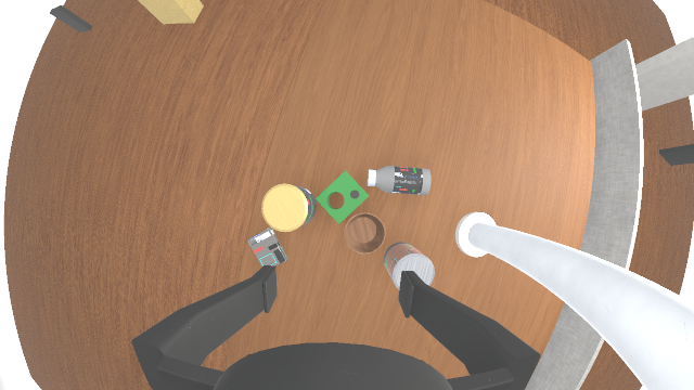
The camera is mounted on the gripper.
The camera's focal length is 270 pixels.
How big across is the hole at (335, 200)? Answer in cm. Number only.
3
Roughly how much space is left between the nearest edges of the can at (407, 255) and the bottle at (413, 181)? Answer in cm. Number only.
9
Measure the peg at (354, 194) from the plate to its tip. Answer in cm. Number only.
1
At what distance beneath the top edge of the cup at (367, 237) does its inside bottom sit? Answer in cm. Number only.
5
